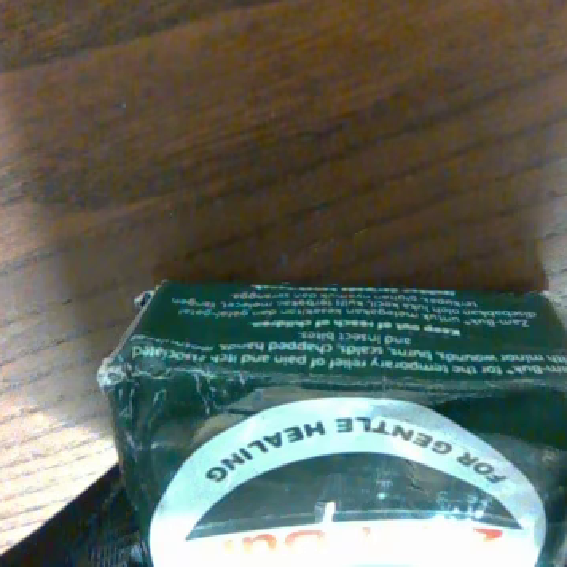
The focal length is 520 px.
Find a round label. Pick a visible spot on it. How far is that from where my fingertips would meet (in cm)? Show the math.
Where the fingertips would meet: at (336, 467), depth: about 9.5 cm
Round label: at (312, 429), depth: about 6.1 cm
Forward = object depth - fingertip depth = 6.1 - 9.5 = -3.4 cm
Right of the fingertips: about -0.3 cm
Down from the fingertips: about -1.7 cm
Total distance = sqrt(forward^2 + right^2 + down^2) = sqrt((-3.4)^2 + (-0.3)^2 + (-1.7)^2) = 3.8 cm
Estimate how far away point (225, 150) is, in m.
0.073
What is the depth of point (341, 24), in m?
0.066
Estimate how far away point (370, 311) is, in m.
0.072
